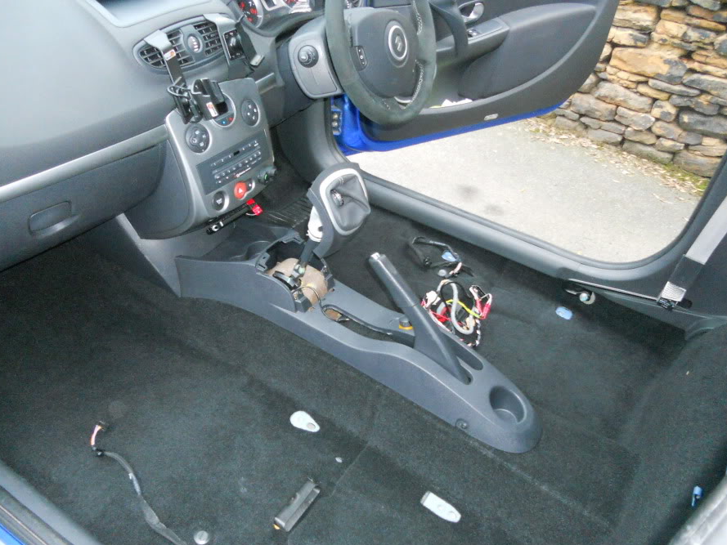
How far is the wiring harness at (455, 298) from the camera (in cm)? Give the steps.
Opposite edges: (407, 244), (482, 335)
True size ≈ 28.2 cm
Size in pixels = √((482 - 407)² + (335 - 244)²) = 118 px
Focal length ≈ 650 px
Distance from the camera = focal length × true size / size in pixels = 650 × 28.2 / 118 = 155.3 cm
